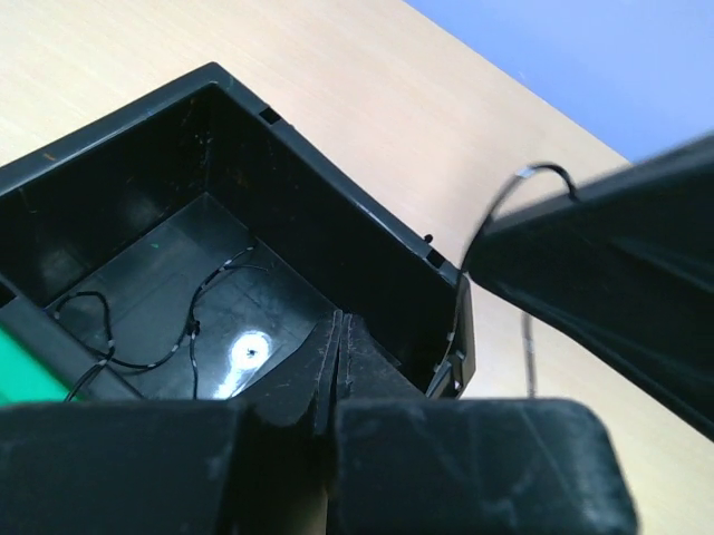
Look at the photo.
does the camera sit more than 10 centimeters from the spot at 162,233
yes
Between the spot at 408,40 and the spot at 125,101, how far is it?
22.6 centimeters
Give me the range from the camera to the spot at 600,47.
36.5 centimeters
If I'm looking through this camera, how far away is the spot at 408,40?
35.6 centimeters
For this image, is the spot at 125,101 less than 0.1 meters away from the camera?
no
